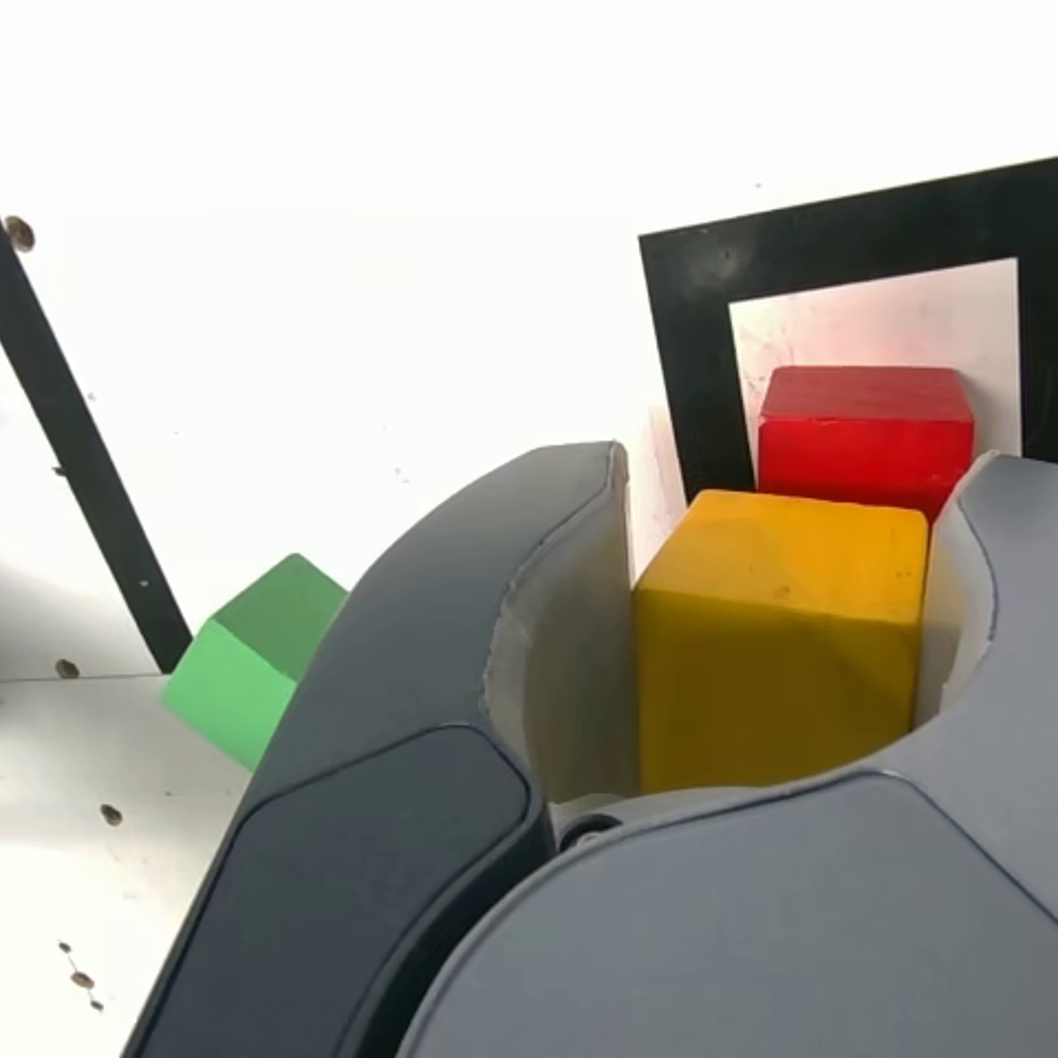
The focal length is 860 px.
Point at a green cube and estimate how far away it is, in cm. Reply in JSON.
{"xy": [256, 657], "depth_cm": 22.1}
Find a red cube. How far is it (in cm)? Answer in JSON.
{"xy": [869, 433], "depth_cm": 16.1}
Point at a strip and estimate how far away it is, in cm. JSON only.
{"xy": [58, 419], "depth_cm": 25.3}
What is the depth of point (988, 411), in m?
0.19
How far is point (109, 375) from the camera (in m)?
0.24
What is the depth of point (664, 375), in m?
0.21
